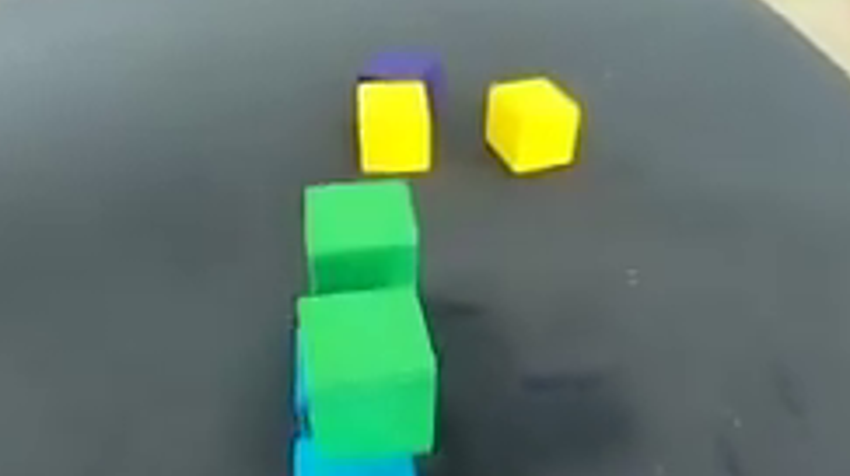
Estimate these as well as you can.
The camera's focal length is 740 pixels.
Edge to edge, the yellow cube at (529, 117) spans 4.1 centimeters.
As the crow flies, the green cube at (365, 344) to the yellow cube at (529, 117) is 17.9 centimeters.
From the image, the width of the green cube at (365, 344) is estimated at 2.9 centimeters.
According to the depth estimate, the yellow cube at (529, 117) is 30.6 centimeters from the camera.
